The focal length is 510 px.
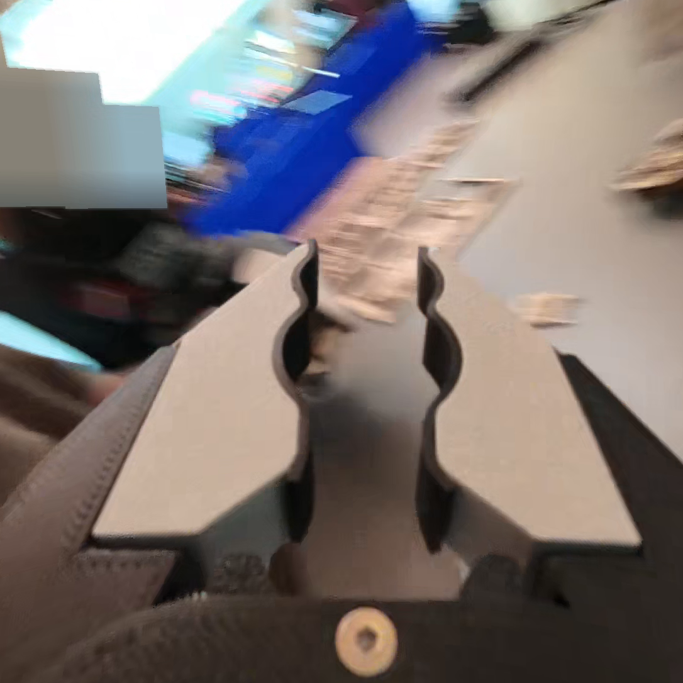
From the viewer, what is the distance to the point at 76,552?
6.7 centimetres

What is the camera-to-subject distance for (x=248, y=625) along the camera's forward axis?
0.055m

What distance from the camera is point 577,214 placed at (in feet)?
1.047

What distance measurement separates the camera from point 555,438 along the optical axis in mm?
76

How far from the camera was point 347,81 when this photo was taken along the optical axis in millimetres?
946

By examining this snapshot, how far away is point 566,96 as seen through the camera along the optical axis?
43.3cm

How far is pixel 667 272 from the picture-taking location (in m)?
0.245
